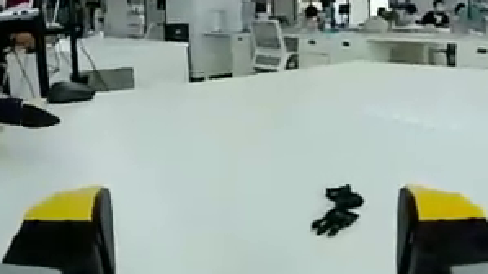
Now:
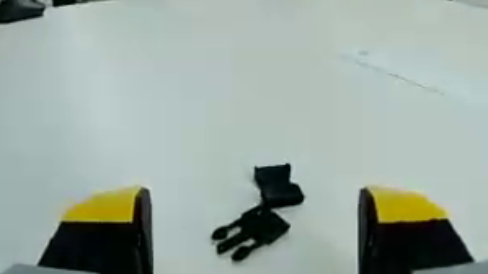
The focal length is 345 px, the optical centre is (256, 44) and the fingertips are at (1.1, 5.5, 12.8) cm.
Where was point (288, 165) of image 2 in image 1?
[348, 185]
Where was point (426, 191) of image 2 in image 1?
[463, 194]
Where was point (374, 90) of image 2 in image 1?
[394, 136]
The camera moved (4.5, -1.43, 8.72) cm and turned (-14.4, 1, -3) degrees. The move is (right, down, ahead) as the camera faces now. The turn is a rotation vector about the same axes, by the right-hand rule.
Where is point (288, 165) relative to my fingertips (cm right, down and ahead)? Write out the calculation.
Match in image 1: (348, 185)
Lens distortion: too large to triangulate
Depth by eye ≈ 17.1 cm
Right of the camera ≈ 1.6 cm
Down from the camera ≈ 6.3 cm
Offset = (right, down, depth) − fingertips = (1.6, 6.3, 17.1) − (1.1, 5.5, 12.8) = (0.5, 0.8, 4.3) cm
Between the fingers? no
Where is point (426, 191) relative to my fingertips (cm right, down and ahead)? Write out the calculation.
Match in image 1: (463, 194)
Lens distortion: too large to triangulate
Depth by eye ≈ 15.7 cm
Right of the camera ≈ 9.2 cm
Down from the camera ≈ 7.9 cm
Offset = (right, down, depth) − fingertips = (9.2, 7.9, 15.7) − (1.1, 5.5, 12.8) = (8.1, 2.4, 2.9) cm
Between the fingers? no
